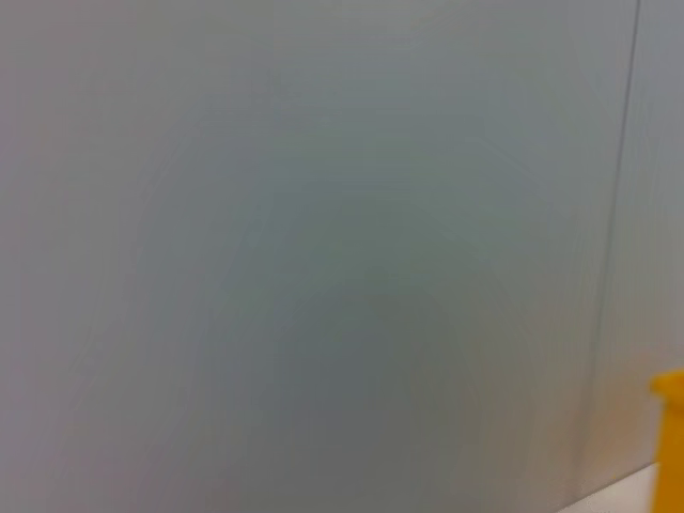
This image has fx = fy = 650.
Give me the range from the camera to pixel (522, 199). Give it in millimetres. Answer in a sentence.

That's 395 millimeters.

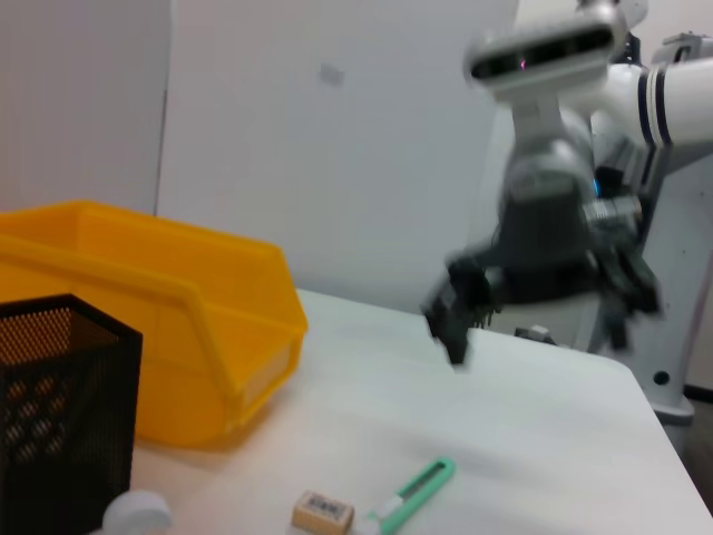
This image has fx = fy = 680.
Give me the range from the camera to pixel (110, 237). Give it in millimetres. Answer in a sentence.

That's 564 millimeters.

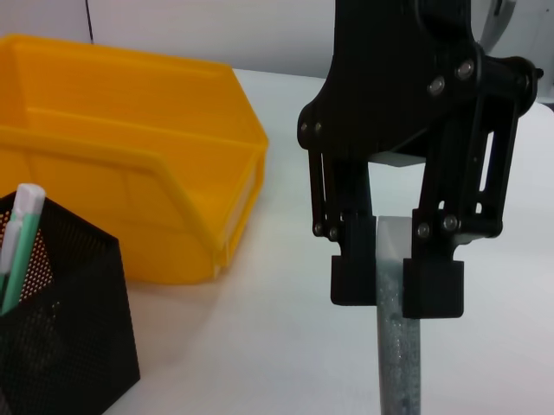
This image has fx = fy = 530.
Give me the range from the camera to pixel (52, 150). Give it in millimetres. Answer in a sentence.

That's 309 millimeters.

